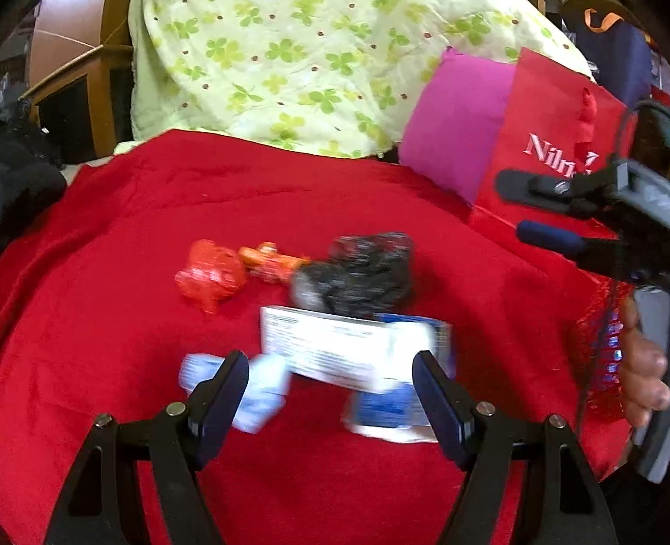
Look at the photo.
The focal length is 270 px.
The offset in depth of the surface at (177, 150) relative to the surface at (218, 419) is 14.8 in.
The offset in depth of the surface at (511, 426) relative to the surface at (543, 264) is -11.5 in.
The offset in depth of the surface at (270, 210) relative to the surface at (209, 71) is -7.3 in.
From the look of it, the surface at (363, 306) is 8.4 in from the camera.
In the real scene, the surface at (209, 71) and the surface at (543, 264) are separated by 37.7 in, point to point.
